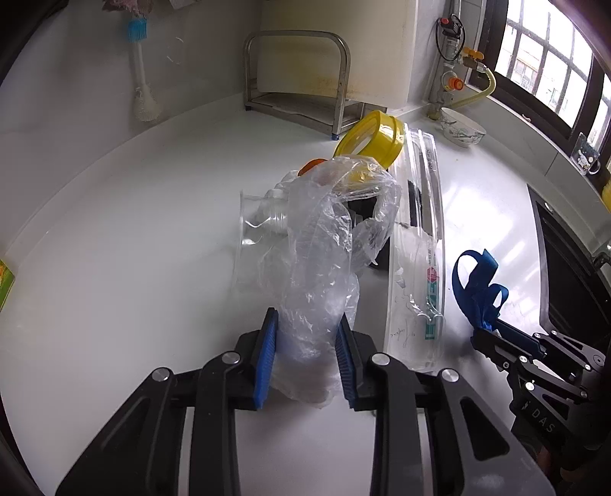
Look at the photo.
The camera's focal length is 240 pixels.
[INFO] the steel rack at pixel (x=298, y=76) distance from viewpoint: 28.7 cm
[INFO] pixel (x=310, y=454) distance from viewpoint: 10.6 cm
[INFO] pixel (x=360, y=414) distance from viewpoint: 12.3 cm
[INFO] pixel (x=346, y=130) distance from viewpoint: 33.6 cm
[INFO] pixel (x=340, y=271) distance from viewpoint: 10.6 cm
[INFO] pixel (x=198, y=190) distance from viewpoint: 23.7 cm
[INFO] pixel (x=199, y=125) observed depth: 34.1 cm
